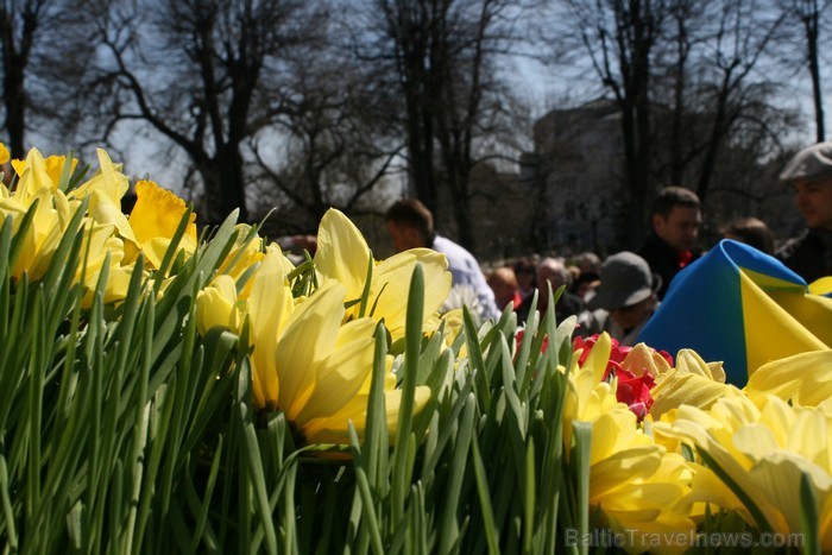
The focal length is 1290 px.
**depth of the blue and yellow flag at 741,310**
Roughly 2.41 meters

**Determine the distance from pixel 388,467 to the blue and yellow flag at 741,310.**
Roughly 0.88 meters

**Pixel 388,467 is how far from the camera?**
Roughly 1.85 meters

